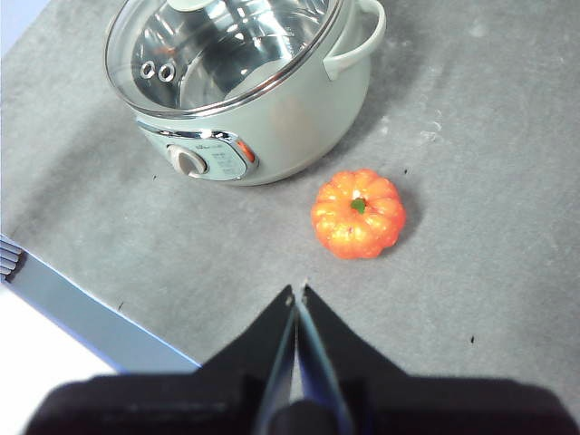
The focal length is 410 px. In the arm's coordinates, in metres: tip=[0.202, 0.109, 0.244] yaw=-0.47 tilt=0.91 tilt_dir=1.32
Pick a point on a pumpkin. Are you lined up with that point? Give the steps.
Pumpkin: pixel (357, 213)
Where the gripper would land, going straight down: (371, 384)
Offset right in the image ≈ 0.005 m (measured parallel to the ground, though from here the point appears left of the landing spot)
Offset up in the image ≈ 0.128 m
Image right, in the arm's axes = (cos(yaw), sin(yaw)) = (cos(-0.47), sin(-0.47)) = (0.892, -0.453)
Image up, in the arm's axes = (-sin(yaw), cos(yaw)) = (0.453, 0.892)
Move = offset right × image right + offset up × image up = 0.005 × (0.892, -0.453) + 0.128 × (0.453, 0.892) = (0.062, 0.112) m
Goal = tip + move = (0.202, 0.109) + (0.062, 0.112) = (0.264, 0.221) m
Length of the move = √(0.062² + 0.112²) = 0.128 m
Lined up (within 0.02 m)? 0.128 ≥ 0.02, so no
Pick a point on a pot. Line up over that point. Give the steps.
Pot: pixel (263, 99)
Where the gripper would land, going straight down: (371, 384)
Offset right in the image ≈ -0.057 m
Offset up in the image ≈ 0.198 m
Image right, in the arm's axes = (cos(yaw), sin(yaw)) = (cos(-0.47), sin(-0.47)) = (0.892, -0.453)
Image up, in the arm's axes = (-sin(yaw), cos(yaw)) = (0.453, 0.892)
Move = offset right × image right + offset up × image up = -0.057 × (0.892, -0.453) + 0.198 × (0.453, 0.892) = (0.039, 0.202) m
Goal = tip + move = (0.202, 0.109) + (0.039, 0.202) = (0.241, 0.311) m
Length of the move = √(0.039² + 0.202²) = 0.206 m
Lined up to begin with (within 0.02 m)? 0.206 ≥ 0.02, so no
